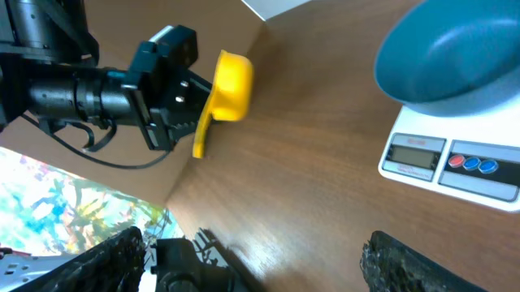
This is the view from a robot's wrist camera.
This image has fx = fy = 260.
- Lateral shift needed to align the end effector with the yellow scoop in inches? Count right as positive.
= -1.1
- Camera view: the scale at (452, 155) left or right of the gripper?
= right
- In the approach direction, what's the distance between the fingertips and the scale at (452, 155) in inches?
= 7.9
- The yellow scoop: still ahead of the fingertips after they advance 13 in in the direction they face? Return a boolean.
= false
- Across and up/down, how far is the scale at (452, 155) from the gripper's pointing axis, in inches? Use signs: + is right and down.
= 8.8, 2.5
